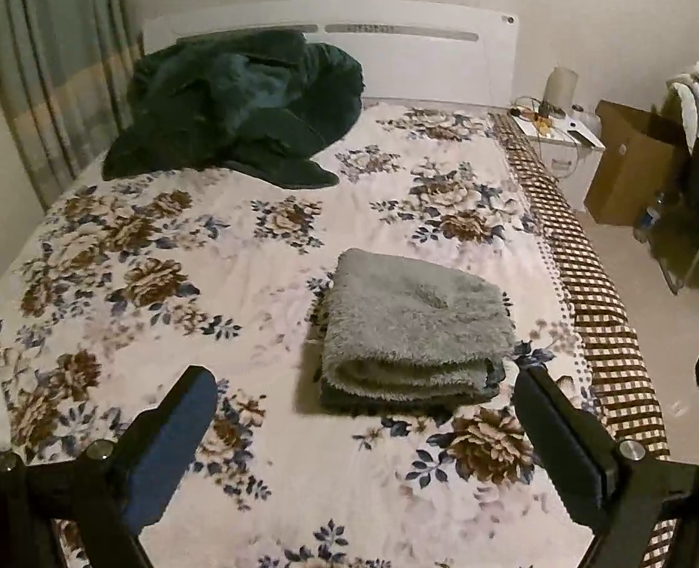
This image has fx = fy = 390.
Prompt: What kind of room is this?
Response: It is a bedroom.

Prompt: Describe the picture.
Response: A gripper reaches over a floral-covered bed holding a folded grey fluffy cloth and a crumpled dark green fabric, with a nightstand and a cardboard box beside it.

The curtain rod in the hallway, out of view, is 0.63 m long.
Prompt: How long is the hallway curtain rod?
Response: 0.63 m

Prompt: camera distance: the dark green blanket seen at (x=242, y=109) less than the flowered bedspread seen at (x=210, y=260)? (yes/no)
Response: no

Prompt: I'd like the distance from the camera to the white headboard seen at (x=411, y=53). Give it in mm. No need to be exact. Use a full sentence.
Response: The distance from the camera to the white headboard seen at (x=411, y=53) comes out to 1410 millimetres.

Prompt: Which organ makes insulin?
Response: The pancreas

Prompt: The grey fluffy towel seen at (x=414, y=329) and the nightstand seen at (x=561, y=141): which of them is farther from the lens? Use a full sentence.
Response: Comparing the grey fluffy towel seen at (x=414, y=329) with the nightstand seen at (x=561, y=141), the object at greater depth is the nightstand.

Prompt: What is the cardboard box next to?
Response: The cardboard box is next to the small white nightstand.

